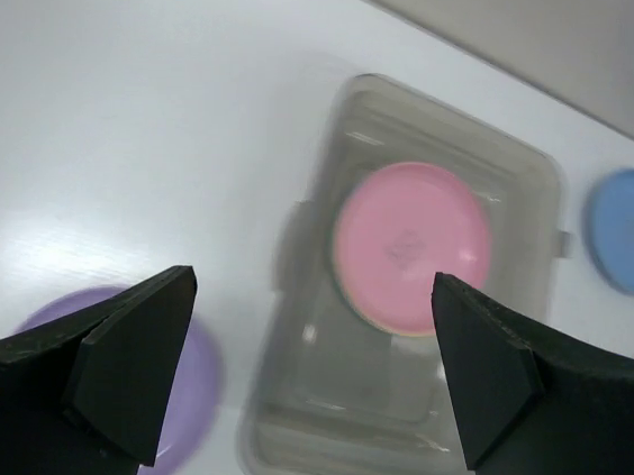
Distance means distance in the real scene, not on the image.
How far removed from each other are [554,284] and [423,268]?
244 mm

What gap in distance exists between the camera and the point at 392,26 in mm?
592

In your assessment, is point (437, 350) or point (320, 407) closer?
point (320, 407)

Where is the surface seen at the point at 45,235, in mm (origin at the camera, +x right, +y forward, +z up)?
(-267, 437, 2)

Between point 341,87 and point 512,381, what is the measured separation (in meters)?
0.52

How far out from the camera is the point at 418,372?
21.29 inches

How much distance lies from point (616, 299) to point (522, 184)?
0.864 ft

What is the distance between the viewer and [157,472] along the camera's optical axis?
440mm

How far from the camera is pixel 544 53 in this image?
59.3cm

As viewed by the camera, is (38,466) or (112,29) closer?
(38,466)

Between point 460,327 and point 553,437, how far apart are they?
48 mm

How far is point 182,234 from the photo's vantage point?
0.48 metres

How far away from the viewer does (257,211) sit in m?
0.50

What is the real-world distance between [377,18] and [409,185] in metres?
0.25

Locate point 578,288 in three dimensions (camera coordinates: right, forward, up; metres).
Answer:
(0.383, 0.634, -0.074)

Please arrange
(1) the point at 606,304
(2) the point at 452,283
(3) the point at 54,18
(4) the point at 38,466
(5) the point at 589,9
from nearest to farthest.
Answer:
(4) the point at 38,466
(2) the point at 452,283
(3) the point at 54,18
(5) the point at 589,9
(1) the point at 606,304

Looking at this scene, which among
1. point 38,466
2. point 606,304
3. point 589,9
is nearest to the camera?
point 38,466

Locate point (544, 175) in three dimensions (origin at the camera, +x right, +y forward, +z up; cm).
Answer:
(28.3, 53.7, 7.7)

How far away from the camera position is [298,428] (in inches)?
19.24

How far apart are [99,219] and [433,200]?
0.37 metres

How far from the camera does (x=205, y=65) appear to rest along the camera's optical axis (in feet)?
1.66

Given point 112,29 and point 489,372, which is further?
point 112,29

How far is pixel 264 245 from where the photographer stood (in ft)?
1.65
